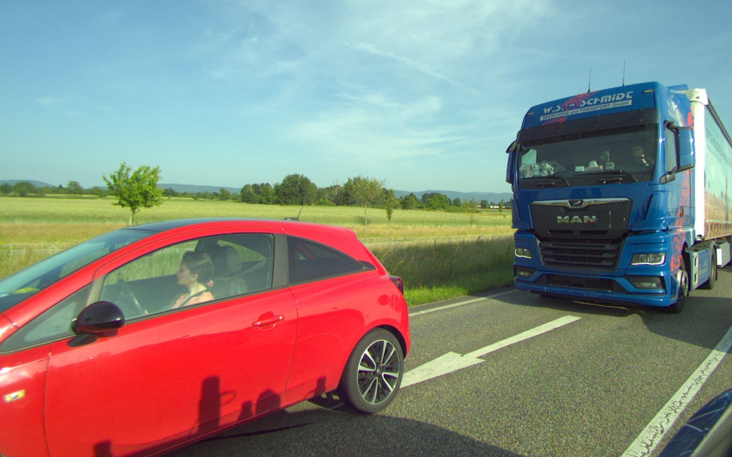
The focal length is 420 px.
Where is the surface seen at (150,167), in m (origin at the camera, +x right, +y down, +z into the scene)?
(-12.99, -3.56, 25.01)

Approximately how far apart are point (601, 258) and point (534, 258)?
3.52ft

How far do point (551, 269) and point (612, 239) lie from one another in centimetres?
110

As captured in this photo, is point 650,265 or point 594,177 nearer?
point 650,265

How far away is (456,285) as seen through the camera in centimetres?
883

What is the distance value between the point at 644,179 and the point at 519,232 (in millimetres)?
2123

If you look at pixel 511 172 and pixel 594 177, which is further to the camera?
pixel 511 172

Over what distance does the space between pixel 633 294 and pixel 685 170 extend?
2.38 meters

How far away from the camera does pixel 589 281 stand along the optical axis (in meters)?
6.90

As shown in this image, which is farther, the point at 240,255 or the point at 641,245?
the point at 641,245

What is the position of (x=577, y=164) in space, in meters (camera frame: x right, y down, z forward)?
(4.20, -1.22, 8.39)

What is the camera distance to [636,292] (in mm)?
6422

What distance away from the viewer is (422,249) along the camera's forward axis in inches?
673

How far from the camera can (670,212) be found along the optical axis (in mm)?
6383

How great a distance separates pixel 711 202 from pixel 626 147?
2043mm

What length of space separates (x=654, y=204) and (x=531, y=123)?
2.49 metres

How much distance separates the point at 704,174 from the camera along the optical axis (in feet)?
26.7

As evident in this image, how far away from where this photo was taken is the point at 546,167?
7.43m

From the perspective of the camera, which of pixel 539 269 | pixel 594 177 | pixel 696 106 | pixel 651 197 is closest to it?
pixel 651 197

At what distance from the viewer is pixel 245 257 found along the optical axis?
2828 mm

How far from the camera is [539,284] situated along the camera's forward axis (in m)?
7.47

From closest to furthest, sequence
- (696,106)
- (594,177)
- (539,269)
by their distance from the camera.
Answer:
(594,177)
(539,269)
(696,106)

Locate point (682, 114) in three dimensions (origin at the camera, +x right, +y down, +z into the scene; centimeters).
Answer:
(543, -189, 722)
